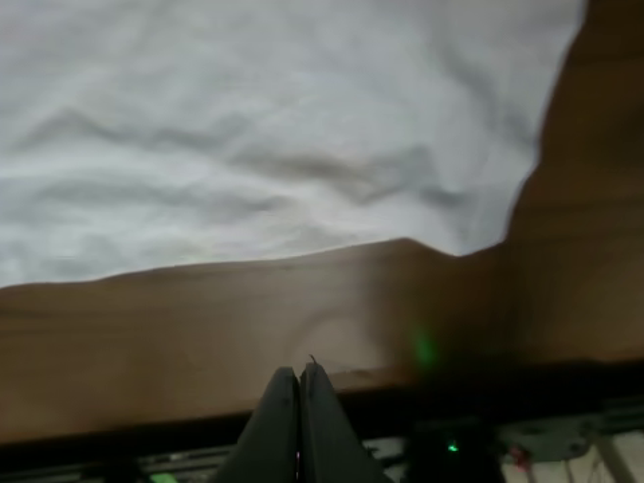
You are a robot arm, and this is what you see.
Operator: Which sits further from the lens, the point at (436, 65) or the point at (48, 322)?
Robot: point at (48, 322)
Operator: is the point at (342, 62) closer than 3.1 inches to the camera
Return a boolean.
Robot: false
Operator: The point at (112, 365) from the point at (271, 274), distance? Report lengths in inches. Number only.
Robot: 5.0
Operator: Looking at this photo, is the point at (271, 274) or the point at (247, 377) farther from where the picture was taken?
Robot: point at (247, 377)
